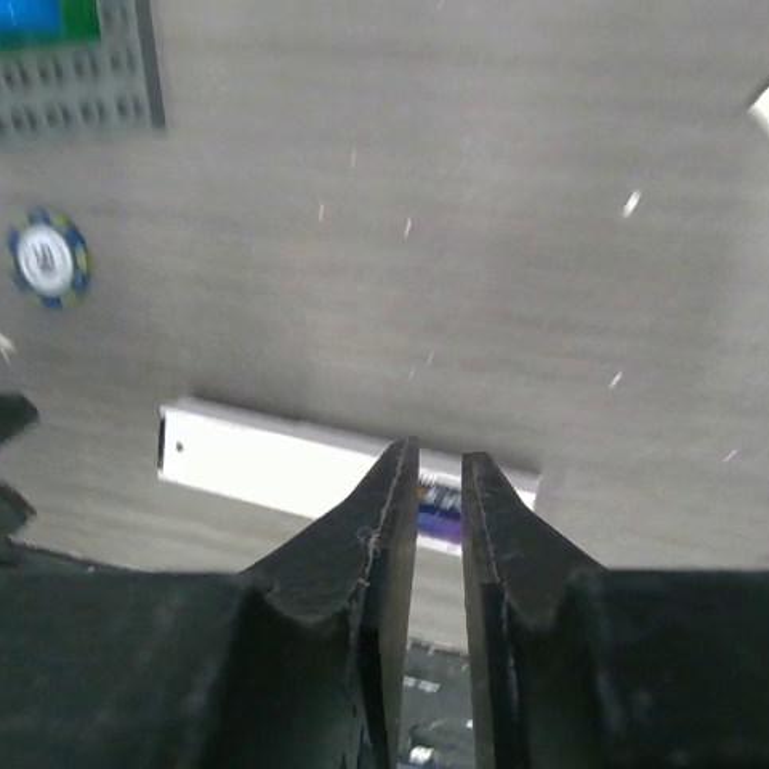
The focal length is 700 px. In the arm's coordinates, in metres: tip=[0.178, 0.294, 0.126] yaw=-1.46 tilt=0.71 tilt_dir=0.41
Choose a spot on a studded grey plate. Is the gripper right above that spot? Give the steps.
Studded grey plate: pixel (71, 88)
Spot straight below the gripper: (519, 369)
Offset right in the image ~ -0.173 m
Offset up in the image ~ 0.105 m
Image right, in the arm's axes = (cos(yaw), sin(yaw)) = (cos(-1.46), sin(-1.46)) = (0.111, -0.994)
Image up, in the arm's axes = (-sin(yaw), cos(yaw)) = (0.994, 0.111)
Move = offset right * image right + offset up * image up = -0.173 * (0.111, -0.994) + 0.105 * (0.994, 0.111) = (0.085, 0.184) m
New position = tip + move = (0.178, 0.294) + (0.085, 0.184) = (0.263, 0.478) m
Length of the move = sqrt(0.085**2 + 0.184**2) = 0.203 m
Lined up (within 0.02 m)? 0.203 >= 0.02, so no
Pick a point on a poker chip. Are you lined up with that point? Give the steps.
Poker chip: pixel (48, 249)
Spot straight below the gripper: (519, 369)
Offset right in the image ~ -0.199 m
Offset up in the image ~ 0.043 m
Image right, in the arm's axes = (cos(yaw), sin(yaw)) = (cos(-1.46), sin(-1.46)) = (0.111, -0.994)
Image up, in the arm's axes = (-sin(yaw), cos(yaw)) = (0.994, 0.111)
Move = offset right * image right + offset up * image up = -0.199 * (0.111, -0.994) + 0.043 * (0.994, 0.111) = (0.021, 0.203) m
New position = tip + move = (0.178, 0.294) + (0.021, 0.203) = (0.199, 0.497) m
Length of the move = sqrt(0.021**2 + 0.203**2) = 0.204 m
Lined up (within 0.02 m)? 0.204 >= 0.02, so no
